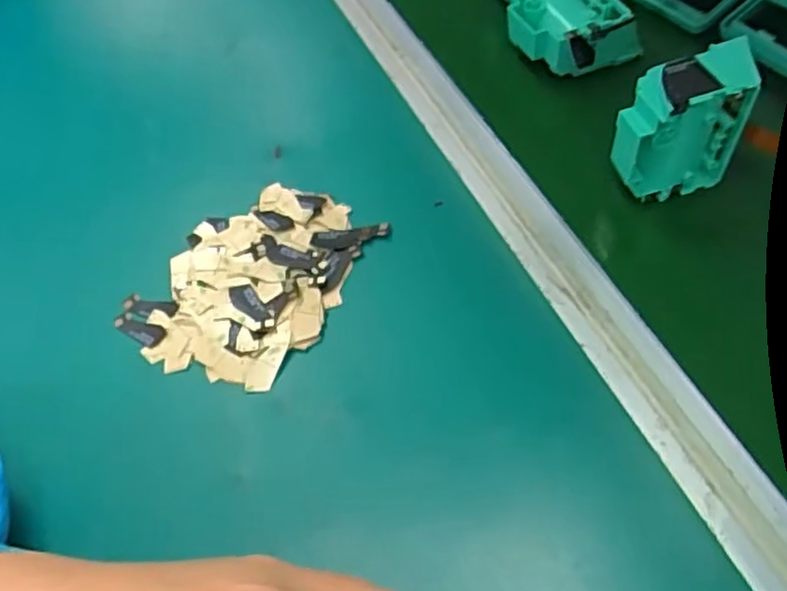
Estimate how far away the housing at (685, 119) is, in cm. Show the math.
Edge pixels: (745, 37), (634, 197)
True size: about 11.1 cm
Size in pixels = sqrt((745 - 634)^2 + (197 - 37)^2) = 195 px
Focal length: about 680 px
Distance from the camera = focal length * true size / size in pixels = 680 * 11.1 / 195 = 38.7 cm
